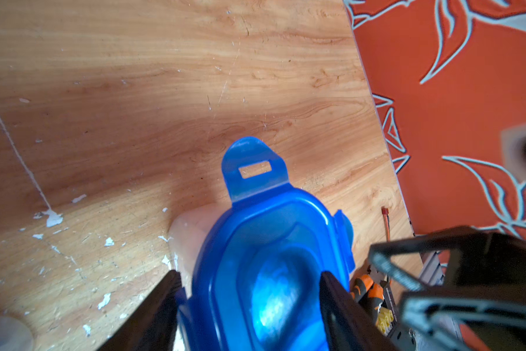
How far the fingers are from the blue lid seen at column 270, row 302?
1.3 cm

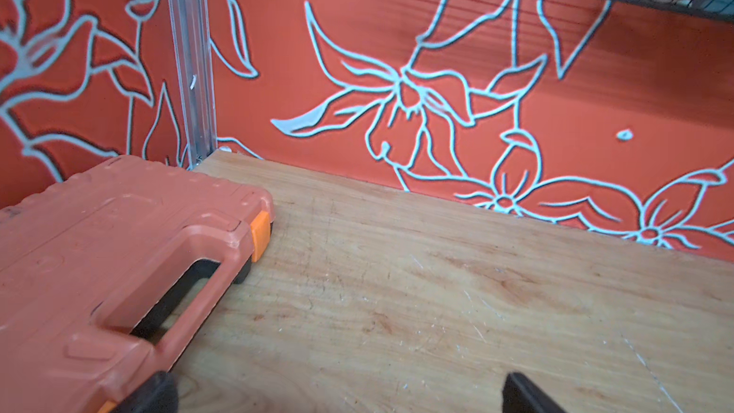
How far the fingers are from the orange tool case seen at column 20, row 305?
21.5 cm

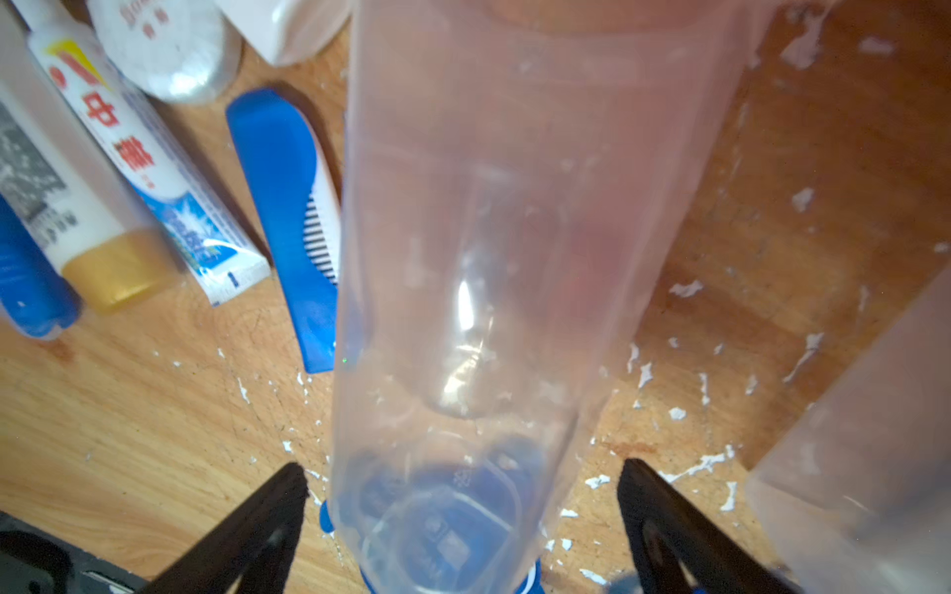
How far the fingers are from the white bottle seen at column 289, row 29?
13.6 cm

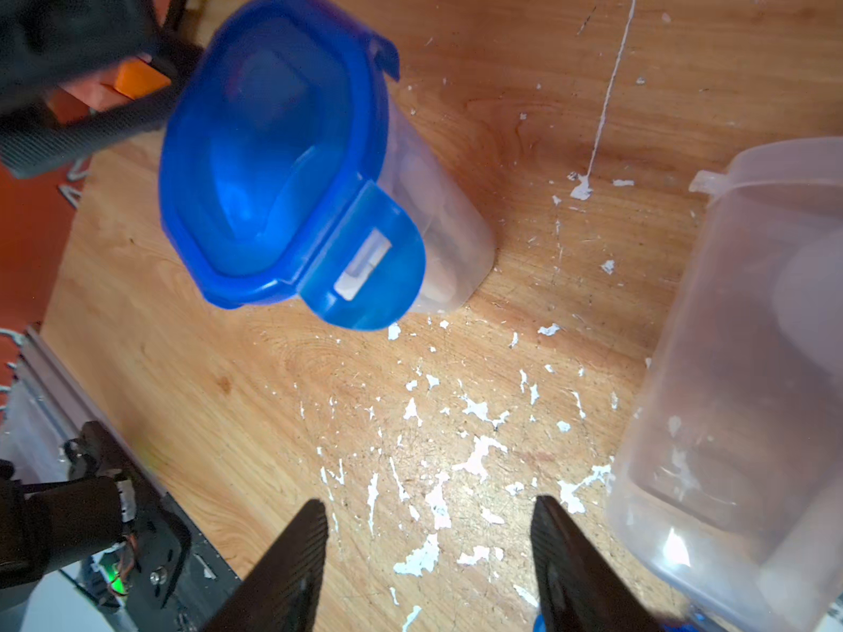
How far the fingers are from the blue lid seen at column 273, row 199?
9.1 cm

